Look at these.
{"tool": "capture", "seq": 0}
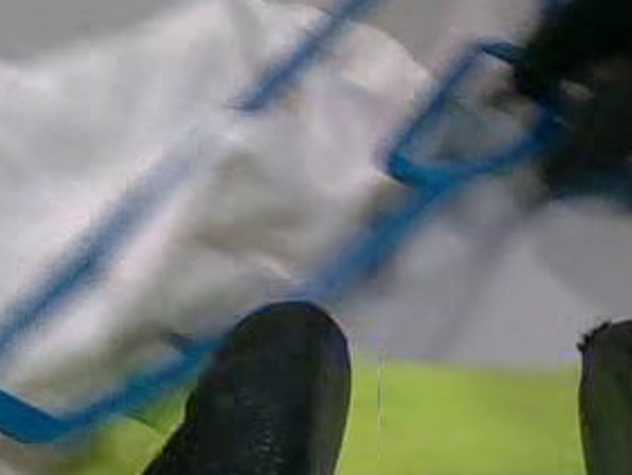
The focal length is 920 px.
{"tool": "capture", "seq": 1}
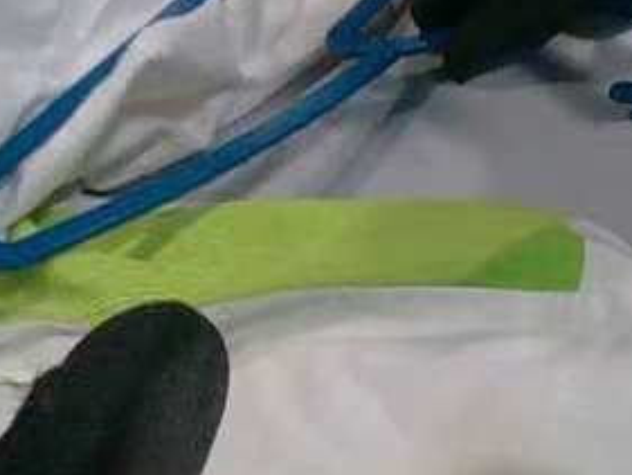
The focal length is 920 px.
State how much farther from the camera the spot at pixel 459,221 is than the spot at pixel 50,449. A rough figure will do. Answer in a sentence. The extra depth of the spot at pixel 459,221 over the spot at pixel 50,449 is 144 mm.
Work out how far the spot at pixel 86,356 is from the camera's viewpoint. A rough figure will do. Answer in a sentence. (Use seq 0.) Seen from the camera, the spot at pixel 86,356 lies at a depth of 240 mm.
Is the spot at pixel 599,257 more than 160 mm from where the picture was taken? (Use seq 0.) yes
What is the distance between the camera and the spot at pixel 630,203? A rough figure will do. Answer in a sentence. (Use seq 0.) The distance between the lens and the spot at pixel 630,203 is 256 mm.
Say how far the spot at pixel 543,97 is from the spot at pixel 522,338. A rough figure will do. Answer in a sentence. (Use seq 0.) distance from the spot at pixel 543,97 to the spot at pixel 522,338 is roughly 85 mm
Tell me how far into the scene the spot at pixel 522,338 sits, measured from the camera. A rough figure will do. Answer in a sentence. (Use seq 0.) The spot at pixel 522,338 appears at a camera distance of 238 mm.
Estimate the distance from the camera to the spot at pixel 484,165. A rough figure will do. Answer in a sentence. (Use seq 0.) Looking through the camera, the spot at pixel 484,165 is about 278 mm away.
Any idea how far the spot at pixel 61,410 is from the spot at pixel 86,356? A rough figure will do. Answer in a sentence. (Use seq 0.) The distance of the spot at pixel 61,410 from the spot at pixel 86,356 is about 16 mm.
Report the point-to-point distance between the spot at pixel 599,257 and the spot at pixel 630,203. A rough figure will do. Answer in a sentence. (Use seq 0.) Going straight from the spot at pixel 599,257 to the spot at pixel 630,203 covers 21 mm.
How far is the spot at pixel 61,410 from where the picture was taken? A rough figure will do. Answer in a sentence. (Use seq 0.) Along the camera's viewing axis, the spot at pixel 61,410 is 231 mm out.
